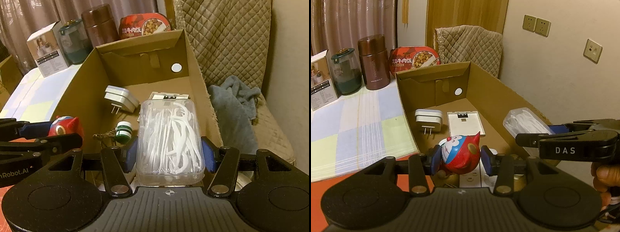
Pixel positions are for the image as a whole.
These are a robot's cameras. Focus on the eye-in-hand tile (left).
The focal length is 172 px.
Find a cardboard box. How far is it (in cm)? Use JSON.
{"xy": [83, 87], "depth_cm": 30.4}
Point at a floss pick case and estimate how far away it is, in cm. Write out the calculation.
Position in the image: (170, 140)
Opposite edges: (138, 138), (201, 140)
Size in pixels = √((201 − 138)² + (140 − 138)²) = 63 px
Physical size ≈ 4.8 cm
Distance from the camera = focal length × physical size ÷ size in pixels = 172 × 4.8 ÷ 63 = 13.1 cm
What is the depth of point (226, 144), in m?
0.567
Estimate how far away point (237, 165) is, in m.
0.074
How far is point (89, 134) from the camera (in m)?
0.291
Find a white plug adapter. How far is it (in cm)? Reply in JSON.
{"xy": [121, 98], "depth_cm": 32.9}
